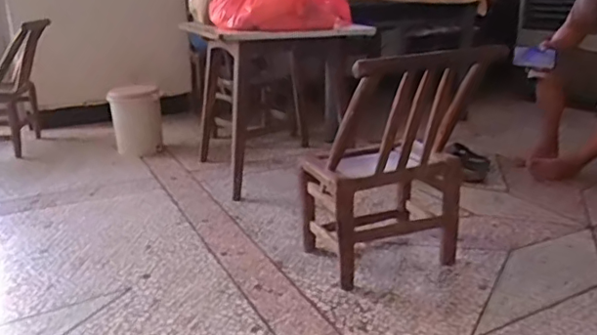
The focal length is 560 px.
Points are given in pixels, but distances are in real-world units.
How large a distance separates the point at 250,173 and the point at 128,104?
795mm

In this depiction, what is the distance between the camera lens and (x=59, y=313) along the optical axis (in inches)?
58.11

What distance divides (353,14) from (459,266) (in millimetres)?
1217

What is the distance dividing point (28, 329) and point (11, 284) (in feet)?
0.880

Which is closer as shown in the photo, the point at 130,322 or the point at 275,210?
the point at 130,322

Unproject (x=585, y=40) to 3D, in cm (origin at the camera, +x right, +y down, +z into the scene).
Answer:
(103.0, -45.6, 200.3)

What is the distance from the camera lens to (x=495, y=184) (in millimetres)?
2205

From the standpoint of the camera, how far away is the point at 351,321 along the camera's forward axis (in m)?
1.396

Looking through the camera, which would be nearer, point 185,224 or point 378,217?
point 378,217

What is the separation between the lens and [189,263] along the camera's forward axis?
171.1 centimetres

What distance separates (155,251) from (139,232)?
6.81 inches

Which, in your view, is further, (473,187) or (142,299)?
(473,187)

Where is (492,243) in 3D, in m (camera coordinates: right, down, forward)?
(0.599, 0.235, 1.730)

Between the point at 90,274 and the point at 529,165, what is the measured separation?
171.7 cm

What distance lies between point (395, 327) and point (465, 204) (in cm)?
78.5

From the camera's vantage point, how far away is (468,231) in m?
1.823

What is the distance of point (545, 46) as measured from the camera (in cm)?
196.4

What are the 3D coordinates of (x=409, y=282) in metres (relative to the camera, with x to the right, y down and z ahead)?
(0.310, 0.321, 1.569)

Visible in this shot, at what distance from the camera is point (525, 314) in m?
1.406

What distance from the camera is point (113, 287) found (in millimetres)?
1600

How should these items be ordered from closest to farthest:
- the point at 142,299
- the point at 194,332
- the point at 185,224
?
the point at 194,332, the point at 142,299, the point at 185,224

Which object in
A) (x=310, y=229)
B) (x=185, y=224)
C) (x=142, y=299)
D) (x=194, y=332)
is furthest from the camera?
(x=185, y=224)

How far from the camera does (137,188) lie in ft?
7.807
